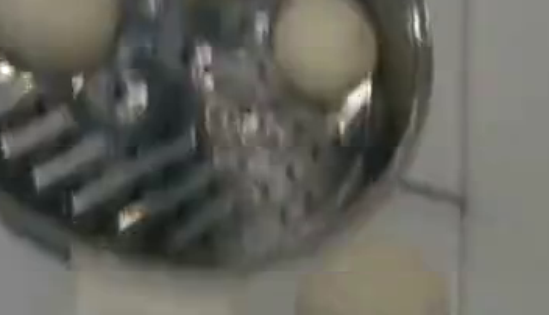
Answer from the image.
> Who's closer to the camera, pixel <532, 211> or pixel <122, 181>?
pixel <122, 181>
> Which is at less depth: pixel <537, 133> or pixel <300, 109>?
pixel <300, 109>
> Camera distance of pixel <534, 70>, in m? Roughly is fine.
0.55
> closer to camera: pixel <286, 278> or pixel <284, 180>?
pixel <284, 180>
